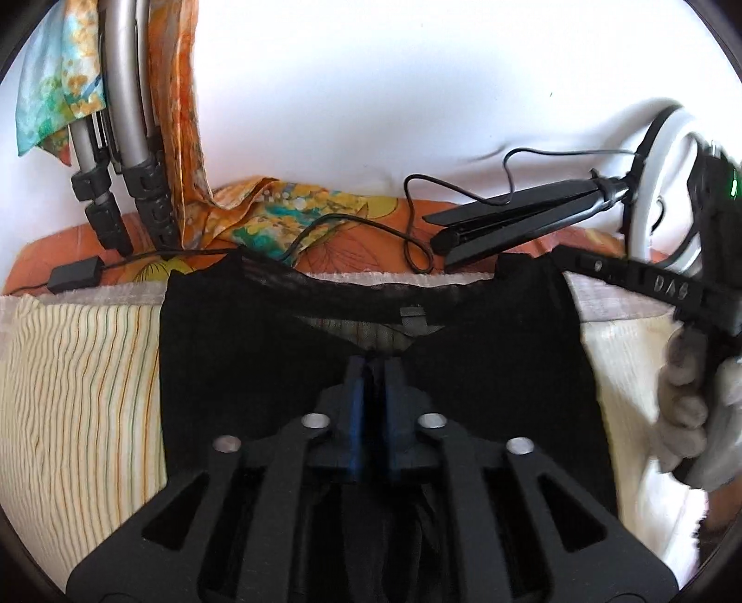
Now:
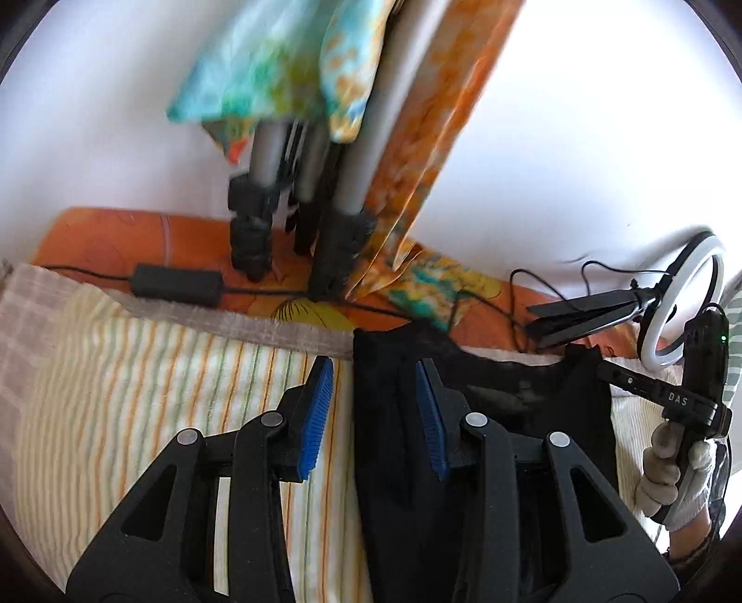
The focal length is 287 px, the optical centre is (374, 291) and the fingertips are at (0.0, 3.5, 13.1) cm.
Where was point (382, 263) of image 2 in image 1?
[211, 204]
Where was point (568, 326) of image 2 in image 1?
[490, 231]
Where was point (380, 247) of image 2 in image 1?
[185, 188]
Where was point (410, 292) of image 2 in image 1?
[250, 227]
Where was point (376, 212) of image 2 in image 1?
[174, 156]
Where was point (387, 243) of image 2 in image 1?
[199, 182]
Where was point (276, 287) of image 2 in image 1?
[139, 256]
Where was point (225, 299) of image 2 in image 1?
[104, 277]
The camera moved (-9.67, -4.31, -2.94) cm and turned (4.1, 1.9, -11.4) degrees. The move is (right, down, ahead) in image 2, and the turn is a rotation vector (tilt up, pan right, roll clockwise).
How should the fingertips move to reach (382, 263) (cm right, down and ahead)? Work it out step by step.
Match in image 1: (211, 204)
Lens distortion: too large to triangulate
Depth ≈ 17.4 cm
Right of the camera = (x - centre x) * depth / focal length = (382 - 374) * 17.4 / 287 = 0.5 cm
Down from the camera = (y - centre y) * depth / focal length = (263 - 291) * 17.4 / 287 = -1.7 cm
Offset = (right, down, depth) - fingertips = (0.5, -1.7, 17.4) - (0.0, 3.5, 13.1) = (0.5, -5.2, 4.3) cm
Between the fingers? no
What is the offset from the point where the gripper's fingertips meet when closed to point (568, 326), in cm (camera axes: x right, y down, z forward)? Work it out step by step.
Match in image 1: (490, 231)
Lens distortion: too large to triangulate
Depth ≈ 21.9 cm
Right of the camera ≈ 17.9 cm
Down from the camera ≈ 3.2 cm
Offset = (right, down, depth) - fingertips = (17.9, 3.2, 21.9) - (0.0, 3.5, 13.1) = (17.9, -0.3, 8.8) cm
Between the fingers? no
